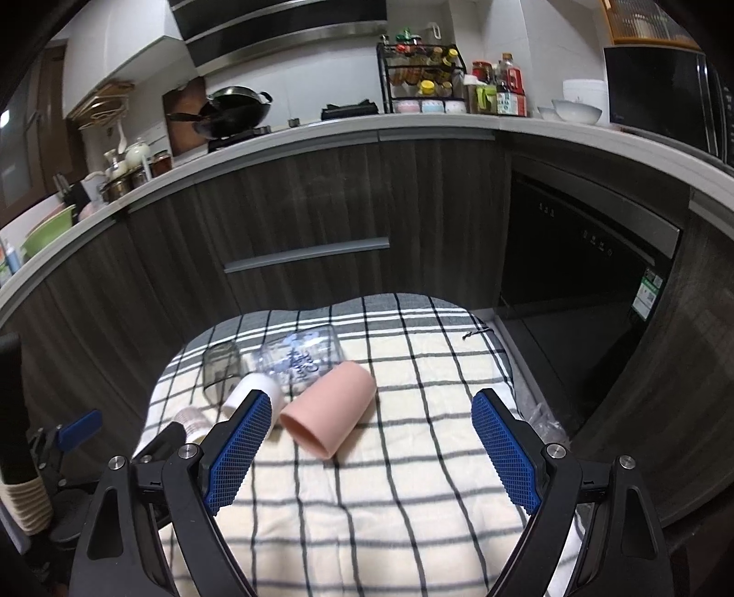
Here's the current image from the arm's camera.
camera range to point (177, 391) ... 39.0 centimetres
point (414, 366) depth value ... 39.3 centimetres
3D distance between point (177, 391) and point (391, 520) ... 39.6 centimetres
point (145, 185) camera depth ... 65.4 centimetres
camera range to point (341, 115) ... 79.5 centimetres
